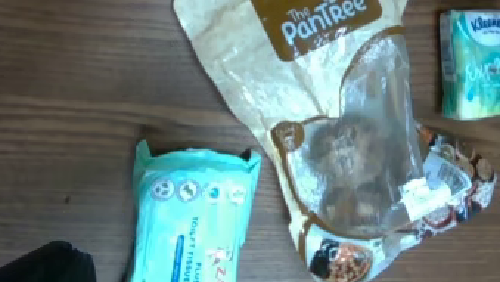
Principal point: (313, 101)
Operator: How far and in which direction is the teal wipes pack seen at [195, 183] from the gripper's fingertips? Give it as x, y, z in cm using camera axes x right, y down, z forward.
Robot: (-7.1, 1.6, 19.8)
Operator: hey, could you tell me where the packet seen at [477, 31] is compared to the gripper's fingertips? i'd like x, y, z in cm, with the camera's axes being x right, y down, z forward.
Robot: (11.1, -8.1, 22.8)
